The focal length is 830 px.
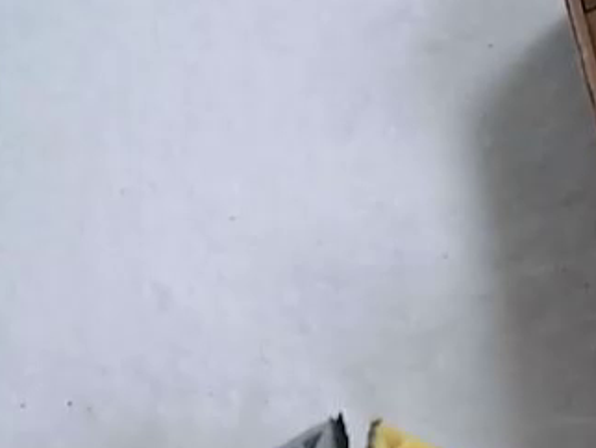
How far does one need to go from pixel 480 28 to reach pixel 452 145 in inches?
1.47

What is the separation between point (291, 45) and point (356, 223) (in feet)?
0.223

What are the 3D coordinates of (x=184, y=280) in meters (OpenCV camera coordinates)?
(-0.030, 0.015, 0.229)

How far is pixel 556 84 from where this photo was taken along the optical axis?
0.210m

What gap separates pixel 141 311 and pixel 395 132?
0.273 ft

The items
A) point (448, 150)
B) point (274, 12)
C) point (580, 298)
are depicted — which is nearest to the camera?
point (580, 298)

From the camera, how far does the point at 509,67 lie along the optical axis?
21.8 cm

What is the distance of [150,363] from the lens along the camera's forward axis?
22.1 cm

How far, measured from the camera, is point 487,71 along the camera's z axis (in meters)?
0.220

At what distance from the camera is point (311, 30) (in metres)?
0.254

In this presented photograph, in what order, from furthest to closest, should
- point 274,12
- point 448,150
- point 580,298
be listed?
point 274,12 > point 448,150 > point 580,298

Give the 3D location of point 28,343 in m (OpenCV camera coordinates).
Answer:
(-0.074, 0.033, 0.242)

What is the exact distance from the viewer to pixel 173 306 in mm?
227

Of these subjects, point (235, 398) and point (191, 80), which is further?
point (191, 80)

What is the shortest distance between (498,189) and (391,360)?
0.050 m

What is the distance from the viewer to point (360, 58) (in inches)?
9.51

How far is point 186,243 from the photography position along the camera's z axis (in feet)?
0.771

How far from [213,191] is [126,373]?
5.5cm

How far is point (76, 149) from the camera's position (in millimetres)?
272

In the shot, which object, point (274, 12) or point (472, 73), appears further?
point (274, 12)

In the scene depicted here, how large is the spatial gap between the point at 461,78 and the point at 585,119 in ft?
0.121

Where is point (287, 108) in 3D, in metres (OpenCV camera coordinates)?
(-0.003, -0.033, 0.244)

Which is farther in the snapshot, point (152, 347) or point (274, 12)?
point (274, 12)
